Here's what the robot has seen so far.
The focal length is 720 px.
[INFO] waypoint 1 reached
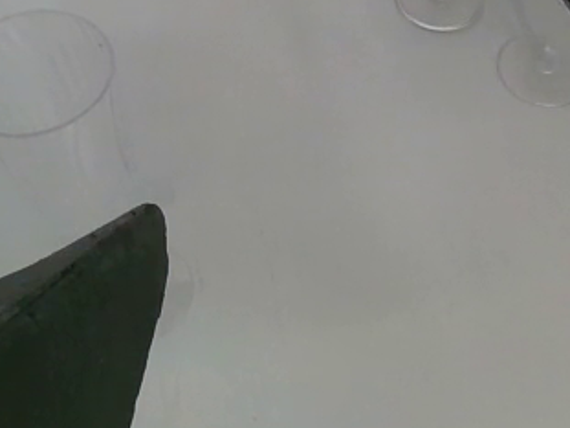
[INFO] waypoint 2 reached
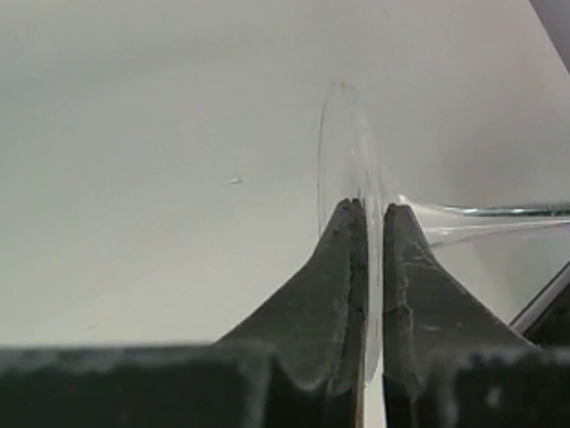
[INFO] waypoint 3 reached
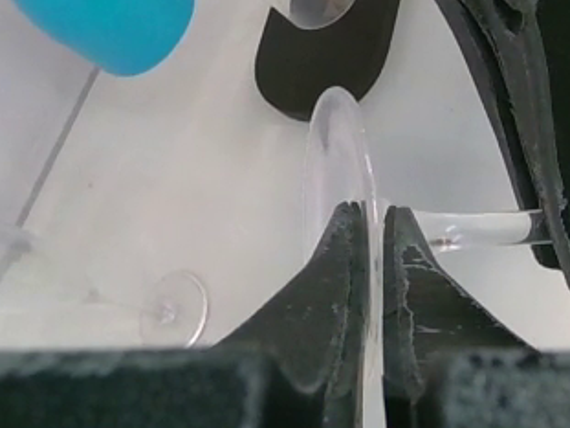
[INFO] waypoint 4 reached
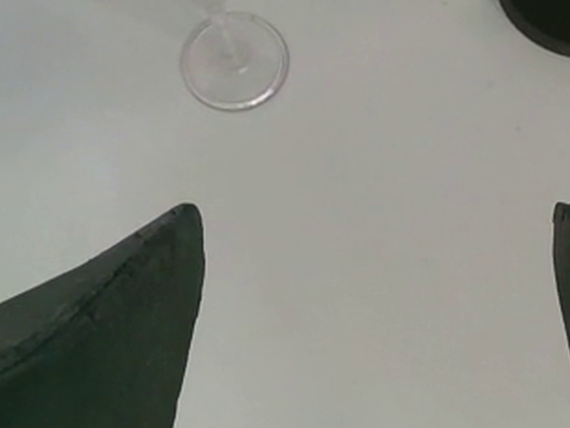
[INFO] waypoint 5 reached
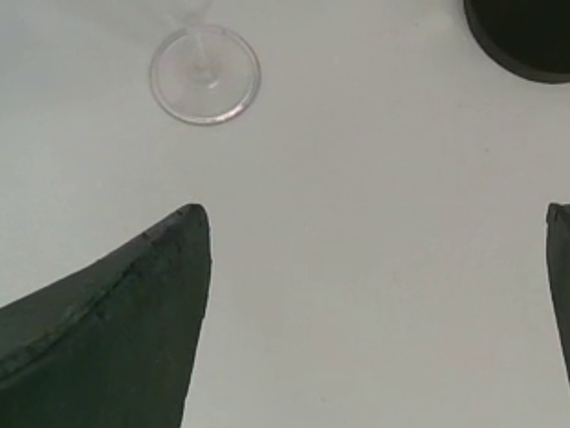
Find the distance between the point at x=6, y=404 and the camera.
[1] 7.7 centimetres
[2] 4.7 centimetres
[1] 7.7 centimetres
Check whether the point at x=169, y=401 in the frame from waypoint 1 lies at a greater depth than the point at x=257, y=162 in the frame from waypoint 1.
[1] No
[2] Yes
[1] No
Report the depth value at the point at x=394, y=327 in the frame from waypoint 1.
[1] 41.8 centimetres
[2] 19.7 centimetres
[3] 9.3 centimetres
[1] 41.8 centimetres
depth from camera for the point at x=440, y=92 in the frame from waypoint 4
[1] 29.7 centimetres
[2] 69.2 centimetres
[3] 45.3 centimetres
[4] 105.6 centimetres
[3] 45.3 centimetres
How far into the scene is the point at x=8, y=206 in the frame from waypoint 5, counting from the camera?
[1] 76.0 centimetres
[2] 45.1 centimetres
[2] 45.1 centimetres
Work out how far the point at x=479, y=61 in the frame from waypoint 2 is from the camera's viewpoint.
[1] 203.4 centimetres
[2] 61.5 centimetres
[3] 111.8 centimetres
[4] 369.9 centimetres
[2] 61.5 centimetres
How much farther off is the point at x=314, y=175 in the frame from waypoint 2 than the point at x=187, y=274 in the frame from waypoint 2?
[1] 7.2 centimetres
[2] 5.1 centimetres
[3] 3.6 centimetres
[1] 7.2 centimetres
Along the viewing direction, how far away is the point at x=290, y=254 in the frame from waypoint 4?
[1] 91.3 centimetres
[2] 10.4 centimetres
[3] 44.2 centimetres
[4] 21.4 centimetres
[3] 44.2 centimetres
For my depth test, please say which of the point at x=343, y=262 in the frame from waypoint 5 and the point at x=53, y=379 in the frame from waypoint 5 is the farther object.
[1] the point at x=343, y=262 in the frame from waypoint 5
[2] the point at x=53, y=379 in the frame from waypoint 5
[1] the point at x=343, y=262 in the frame from waypoint 5
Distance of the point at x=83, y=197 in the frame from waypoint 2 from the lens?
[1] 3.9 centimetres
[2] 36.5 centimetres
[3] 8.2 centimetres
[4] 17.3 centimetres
[2] 36.5 centimetres
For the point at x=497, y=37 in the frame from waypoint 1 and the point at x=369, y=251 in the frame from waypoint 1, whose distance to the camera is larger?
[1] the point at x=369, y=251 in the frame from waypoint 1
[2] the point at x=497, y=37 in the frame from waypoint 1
[2] the point at x=497, y=37 in the frame from waypoint 1
